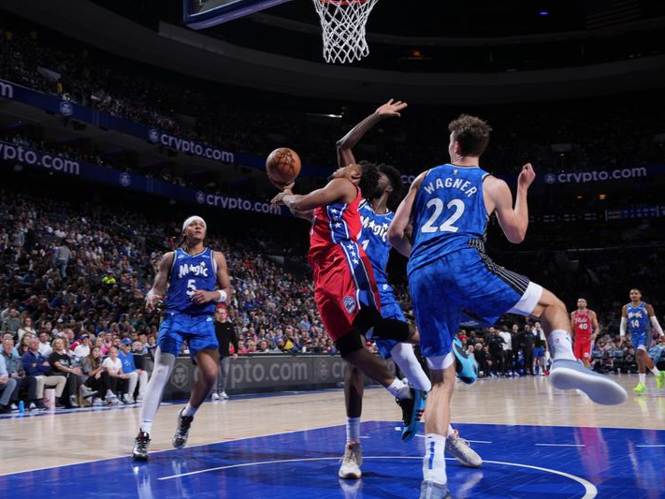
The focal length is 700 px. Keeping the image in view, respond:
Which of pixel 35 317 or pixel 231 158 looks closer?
pixel 35 317

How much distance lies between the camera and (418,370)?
205 inches

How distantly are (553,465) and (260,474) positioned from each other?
209cm

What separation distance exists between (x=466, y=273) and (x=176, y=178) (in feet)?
93.1

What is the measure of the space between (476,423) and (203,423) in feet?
11.2

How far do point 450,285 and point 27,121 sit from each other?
86.9ft

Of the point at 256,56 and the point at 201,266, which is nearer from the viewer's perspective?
the point at 201,266

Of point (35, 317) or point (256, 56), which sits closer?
point (35, 317)

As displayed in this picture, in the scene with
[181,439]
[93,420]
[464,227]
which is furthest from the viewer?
[93,420]

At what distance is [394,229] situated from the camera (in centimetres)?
421

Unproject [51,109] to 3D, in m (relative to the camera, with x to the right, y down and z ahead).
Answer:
(-9.72, -4.86, 24.17)

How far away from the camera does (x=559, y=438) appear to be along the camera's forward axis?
653 cm

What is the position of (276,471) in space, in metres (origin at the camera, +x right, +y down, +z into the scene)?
(-0.41, 1.63, 5.14)

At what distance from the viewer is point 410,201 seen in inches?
163

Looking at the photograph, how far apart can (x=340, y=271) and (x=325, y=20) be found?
9.21m

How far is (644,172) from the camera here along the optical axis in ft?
111

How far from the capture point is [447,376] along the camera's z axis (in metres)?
4.00

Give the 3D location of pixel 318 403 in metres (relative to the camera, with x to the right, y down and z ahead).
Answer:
(-0.26, 2.80, 12.78)

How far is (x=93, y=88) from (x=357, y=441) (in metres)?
26.2

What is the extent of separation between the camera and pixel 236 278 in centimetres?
2559

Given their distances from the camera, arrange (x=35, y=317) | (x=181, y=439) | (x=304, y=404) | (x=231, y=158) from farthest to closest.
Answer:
(x=231, y=158) → (x=35, y=317) → (x=304, y=404) → (x=181, y=439)

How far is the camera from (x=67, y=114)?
81.2 ft

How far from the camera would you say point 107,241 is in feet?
76.9
